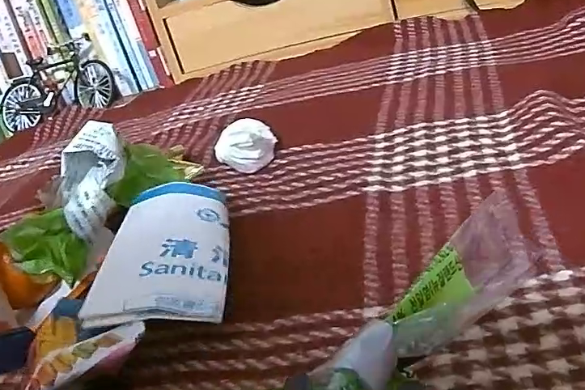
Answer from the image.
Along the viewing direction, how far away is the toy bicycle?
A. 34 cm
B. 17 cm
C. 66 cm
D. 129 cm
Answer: C
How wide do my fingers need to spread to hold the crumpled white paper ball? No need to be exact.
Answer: 4 cm
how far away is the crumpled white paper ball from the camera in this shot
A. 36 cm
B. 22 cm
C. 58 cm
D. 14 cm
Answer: A
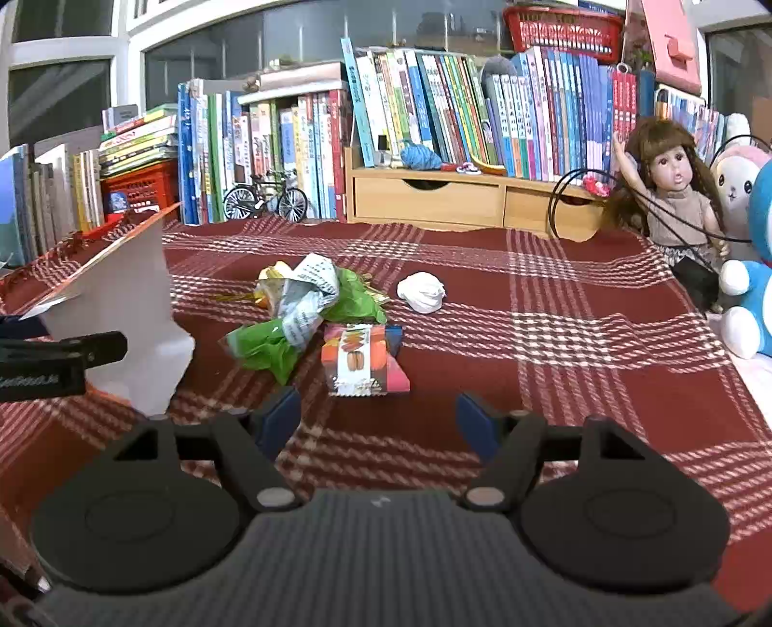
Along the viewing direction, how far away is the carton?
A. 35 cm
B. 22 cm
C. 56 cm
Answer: B
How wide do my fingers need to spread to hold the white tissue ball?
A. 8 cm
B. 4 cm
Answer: B
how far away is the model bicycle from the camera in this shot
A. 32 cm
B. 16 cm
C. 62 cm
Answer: C
